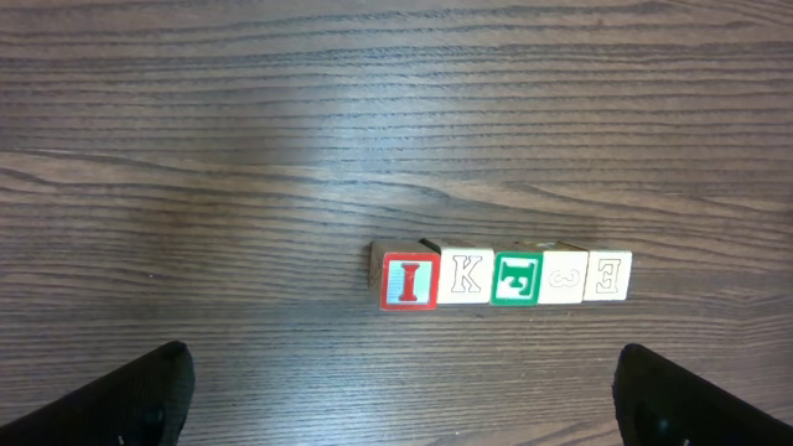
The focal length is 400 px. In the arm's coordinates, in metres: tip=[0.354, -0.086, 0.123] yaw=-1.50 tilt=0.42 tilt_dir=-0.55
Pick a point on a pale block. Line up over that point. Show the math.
Pale block: at (564, 275)
Where the gripper would land: (335, 257)
Offset right in the picture ≈ 0.124 m
Offset up in the picture ≈ -0.009 m
Picture right, in the arm's axes = (cos(yaw), sin(yaw)) = (cos(-1.50), sin(-1.50)) = (0.071, -0.997)
Picture up, in the arm's axes = (-sin(yaw), cos(yaw)) = (0.997, 0.071)
Move = offset right · picture right + offset up · picture up = 0.124 · (0.071, -0.997) + (-0.009) · (0.997, 0.071) = (0.000, -0.124) m
Goal = tip + move = (0.354, -0.086) + (0.000, -0.124) = (0.354, -0.210) m
Length of the move = √(0.000² + (-0.124)²) = 0.124 m
Lined up already (within 0.02 m)? 0.124 ≥ 0.02, so no
